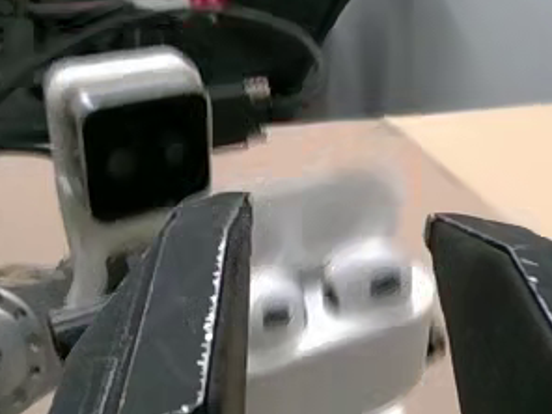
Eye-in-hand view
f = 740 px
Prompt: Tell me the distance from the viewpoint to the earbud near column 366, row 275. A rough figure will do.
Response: 0.15m from the camera.

